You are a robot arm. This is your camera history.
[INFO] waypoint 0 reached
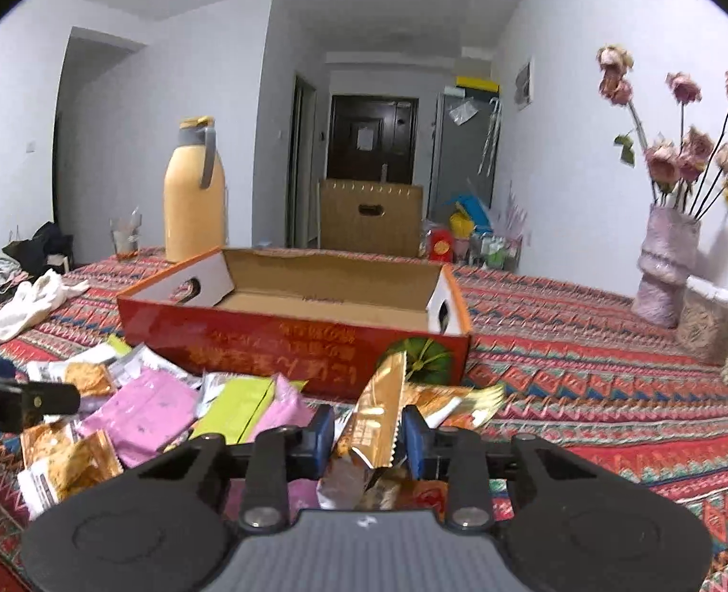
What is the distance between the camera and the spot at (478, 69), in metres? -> 3.17 m.
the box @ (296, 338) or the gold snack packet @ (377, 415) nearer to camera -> The gold snack packet.
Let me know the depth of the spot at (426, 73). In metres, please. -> 4.17 m.
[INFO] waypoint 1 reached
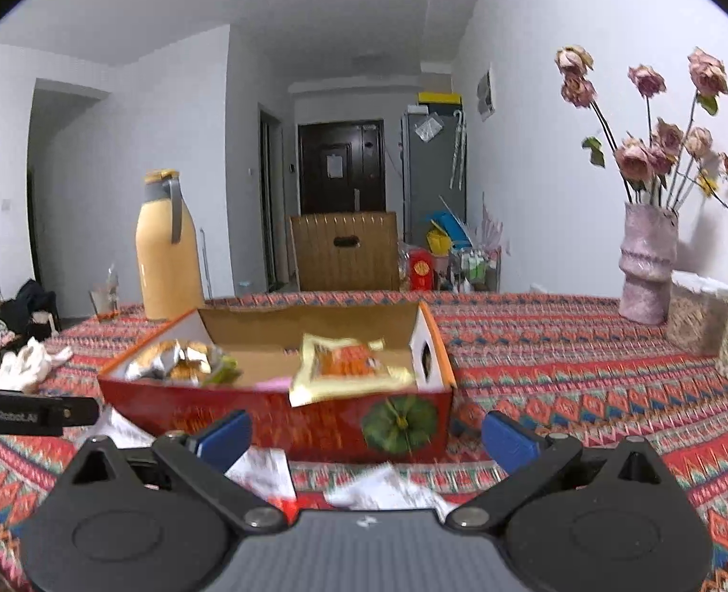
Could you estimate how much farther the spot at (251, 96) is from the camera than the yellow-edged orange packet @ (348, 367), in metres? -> 2.76 m.
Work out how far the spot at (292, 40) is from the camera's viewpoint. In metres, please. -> 2.94 m.
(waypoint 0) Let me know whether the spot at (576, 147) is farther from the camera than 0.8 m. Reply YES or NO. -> YES.
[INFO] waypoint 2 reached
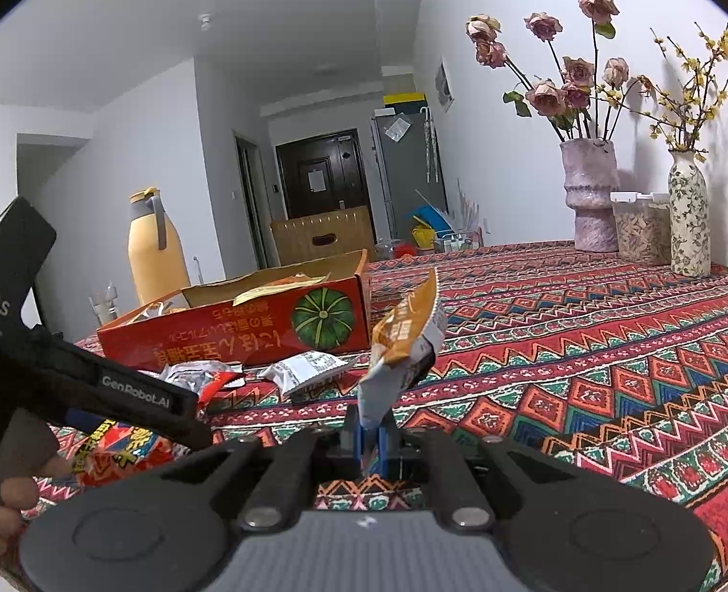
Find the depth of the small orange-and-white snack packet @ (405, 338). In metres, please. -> 0.09 m.
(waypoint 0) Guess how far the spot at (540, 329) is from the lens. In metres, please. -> 0.47 m.
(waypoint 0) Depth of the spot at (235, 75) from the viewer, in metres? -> 2.47 m.
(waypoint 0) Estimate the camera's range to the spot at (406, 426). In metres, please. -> 0.11 m.
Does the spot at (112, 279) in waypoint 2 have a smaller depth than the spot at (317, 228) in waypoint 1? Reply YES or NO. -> NO.
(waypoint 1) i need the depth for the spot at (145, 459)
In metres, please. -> 0.07 m.
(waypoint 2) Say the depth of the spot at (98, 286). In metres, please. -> 2.99 m.
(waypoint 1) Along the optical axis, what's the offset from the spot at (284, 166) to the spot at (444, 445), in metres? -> -3.99 m.
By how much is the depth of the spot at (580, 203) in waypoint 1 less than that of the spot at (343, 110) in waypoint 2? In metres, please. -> 3.54 m.
